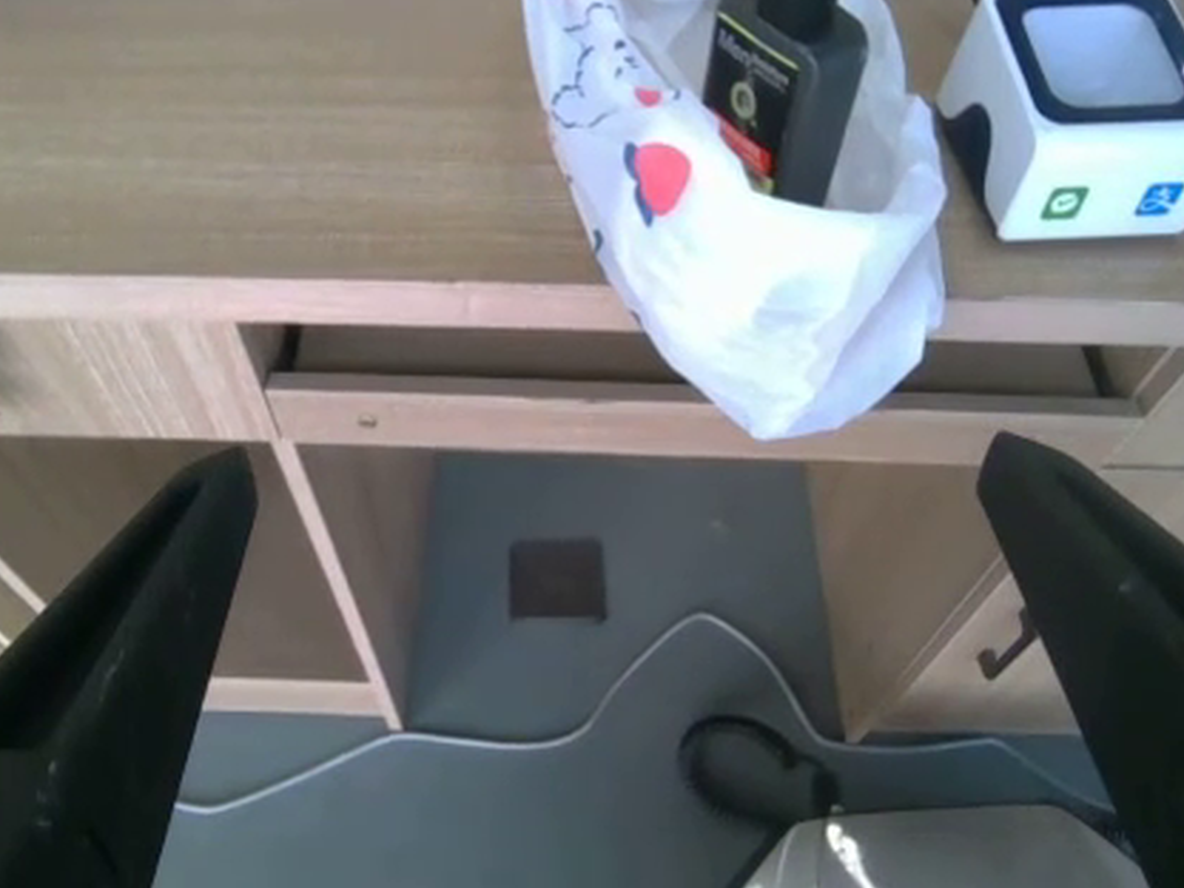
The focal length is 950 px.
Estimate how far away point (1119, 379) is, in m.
0.526
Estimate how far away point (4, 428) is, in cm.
55.0
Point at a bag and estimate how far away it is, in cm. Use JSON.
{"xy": [784, 294], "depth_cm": 33.5}
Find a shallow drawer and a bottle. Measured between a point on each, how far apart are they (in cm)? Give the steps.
Shallow drawer: at (81, 379), depth: about 51.7 cm
Bottle: at (789, 49), depth: about 37.1 cm
Difference across the image: about 36.4 cm
Depth difference = 51.7 - 37.1 = 14.6 cm
Distance = sqrt(difference across the image^2 + depth difference^2) = sqrt(36.4^2 + 14.6^2) = 39.2 cm
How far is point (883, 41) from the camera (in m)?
0.461
